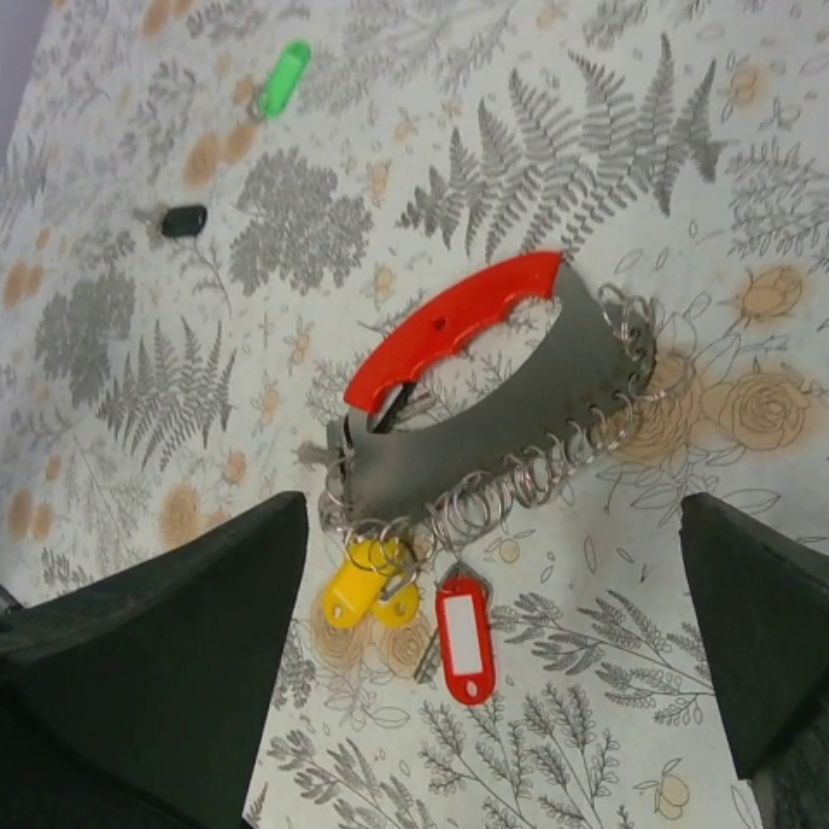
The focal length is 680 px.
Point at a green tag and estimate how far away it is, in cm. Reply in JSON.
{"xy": [292, 61], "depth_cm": 40.1}
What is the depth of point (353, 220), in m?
0.351
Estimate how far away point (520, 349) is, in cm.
27.8
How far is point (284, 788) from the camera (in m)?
0.310
